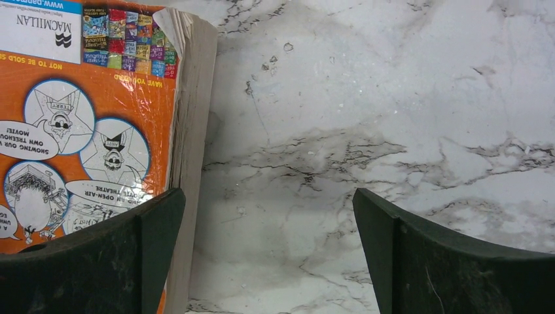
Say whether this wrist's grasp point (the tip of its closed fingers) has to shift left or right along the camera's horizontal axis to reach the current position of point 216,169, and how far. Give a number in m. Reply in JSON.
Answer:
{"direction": "left", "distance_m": 0.036}

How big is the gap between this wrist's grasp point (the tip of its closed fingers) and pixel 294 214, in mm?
57

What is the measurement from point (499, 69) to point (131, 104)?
21.6cm

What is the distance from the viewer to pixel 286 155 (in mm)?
191

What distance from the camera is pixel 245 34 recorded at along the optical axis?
0.178 m

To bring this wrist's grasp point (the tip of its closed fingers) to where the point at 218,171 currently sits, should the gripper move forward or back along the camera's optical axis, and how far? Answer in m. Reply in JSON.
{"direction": "forward", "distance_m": 0.046}

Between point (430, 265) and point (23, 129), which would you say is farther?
point (23, 129)

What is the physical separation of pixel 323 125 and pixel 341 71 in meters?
0.036

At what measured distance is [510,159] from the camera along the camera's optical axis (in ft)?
0.609

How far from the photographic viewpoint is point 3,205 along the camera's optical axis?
157 millimetres

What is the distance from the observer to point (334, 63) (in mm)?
179

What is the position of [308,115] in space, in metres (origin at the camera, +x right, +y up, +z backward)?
(0.019, 0.028, -0.186)

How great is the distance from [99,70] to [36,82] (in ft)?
0.116

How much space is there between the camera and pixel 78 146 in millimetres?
148

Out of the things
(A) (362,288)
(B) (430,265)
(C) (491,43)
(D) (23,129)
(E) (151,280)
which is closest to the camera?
(B) (430,265)

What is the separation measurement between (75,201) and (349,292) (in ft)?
0.616

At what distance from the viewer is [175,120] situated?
0.143m

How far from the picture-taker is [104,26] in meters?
0.135

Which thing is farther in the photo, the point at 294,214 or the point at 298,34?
the point at 294,214

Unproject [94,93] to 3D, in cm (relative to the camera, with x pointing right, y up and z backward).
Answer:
(-9.3, 3.3, -14.2)

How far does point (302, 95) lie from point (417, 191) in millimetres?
102

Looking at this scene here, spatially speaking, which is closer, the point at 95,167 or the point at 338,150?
the point at 95,167

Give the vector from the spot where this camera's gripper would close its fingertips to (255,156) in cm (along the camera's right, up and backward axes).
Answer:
(-0.9, 2.0, -4.3)

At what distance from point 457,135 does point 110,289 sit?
7.96 inches

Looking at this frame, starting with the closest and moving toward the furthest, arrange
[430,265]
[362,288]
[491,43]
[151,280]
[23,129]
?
[430,265] < [151,280] < [23,129] < [491,43] < [362,288]

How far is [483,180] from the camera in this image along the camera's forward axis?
0.189 meters

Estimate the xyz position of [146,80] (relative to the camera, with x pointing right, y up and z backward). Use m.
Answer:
(-0.066, 0.039, -0.139)
